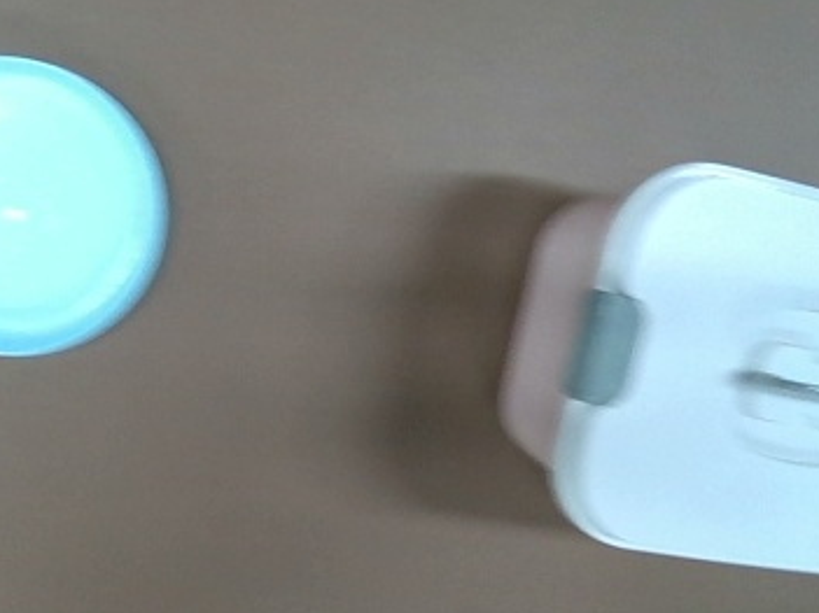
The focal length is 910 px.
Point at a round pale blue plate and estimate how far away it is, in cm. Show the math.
Position in the image: (8, 210)
Endpoints: (5, 57), (5, 355)
Size in the image = 355 − 57 = 298 px
True size ≈ 18.5 cm
Distance = focal length × true size ÷ size in the image = 910 × 18.5 ÷ 298 = 56.5 cm
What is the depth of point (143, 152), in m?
0.579
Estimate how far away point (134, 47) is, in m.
0.581
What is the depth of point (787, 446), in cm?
56.6
